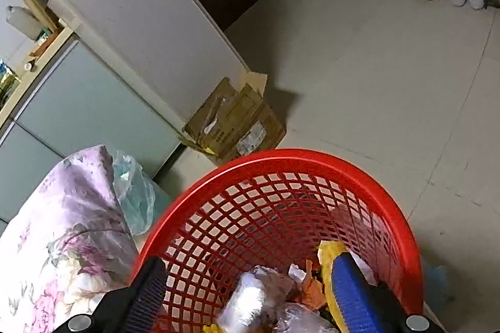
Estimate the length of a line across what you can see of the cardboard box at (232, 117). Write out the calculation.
Real span ≈ 30.5 cm
Edge pixels: (185, 133), (268, 106)
Apparent span = √((268 − 185)² + (133 − 106)²) = 87 px
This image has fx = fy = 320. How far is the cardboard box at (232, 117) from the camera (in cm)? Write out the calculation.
Distance from the camera = focal length × real span ÷ apparent span = 320 × 30.5 ÷ 87 = 112.2 cm
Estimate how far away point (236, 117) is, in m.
1.040
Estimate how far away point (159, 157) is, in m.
1.400
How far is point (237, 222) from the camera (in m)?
0.271
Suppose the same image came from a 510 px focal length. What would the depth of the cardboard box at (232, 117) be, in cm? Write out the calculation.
Distance from the camera = focal length × real span ÷ apparent span = 510 × 30.5 ÷ 87 = 178.8 cm
